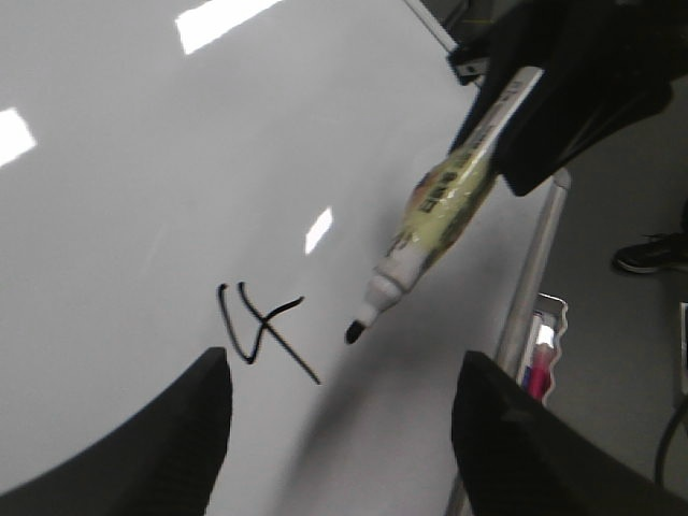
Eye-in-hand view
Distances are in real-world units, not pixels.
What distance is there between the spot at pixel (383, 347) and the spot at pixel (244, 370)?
approximately 0.089 metres
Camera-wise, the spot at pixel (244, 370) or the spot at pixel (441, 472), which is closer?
the spot at pixel (244, 370)
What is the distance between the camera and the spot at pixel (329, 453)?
approximately 0.260 metres
